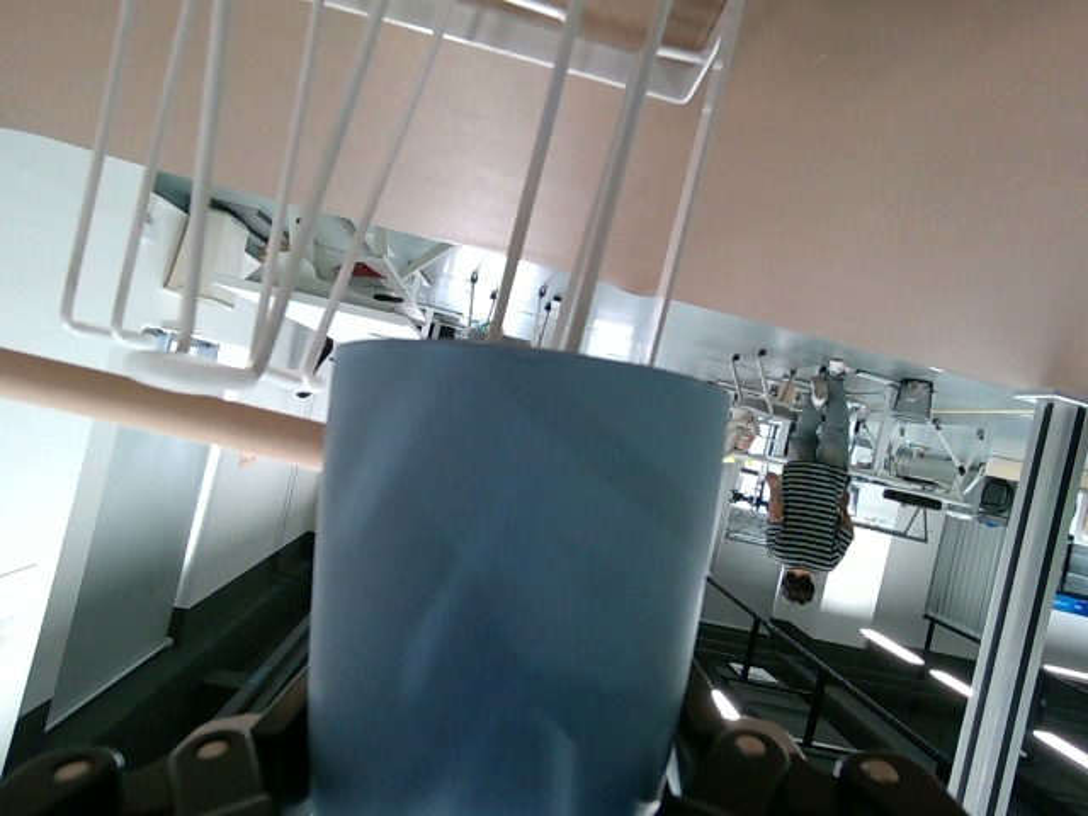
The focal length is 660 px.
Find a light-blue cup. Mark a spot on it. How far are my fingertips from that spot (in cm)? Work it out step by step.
Where the fingertips would meet: pixel (508, 664), depth ≈ 16.4 cm
Light-blue cup: pixel (519, 497), depth ≈ 9.6 cm
Ahead = object depth - fingertip depth = 9.6 - 16.4 = -6.8 cm
Right of the fingertips ≈ 0.6 cm
Down from the fingertips ≈ -5.0 cm
Straight-line distance = sqrt(ahead^2 + right^2 + down^2) = sqrt((-6.8)^2 + 0.6^2 + (-5.0)^2) = 8.5 cm
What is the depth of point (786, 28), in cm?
21.8
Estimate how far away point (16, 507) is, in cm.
234.3
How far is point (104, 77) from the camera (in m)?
0.404
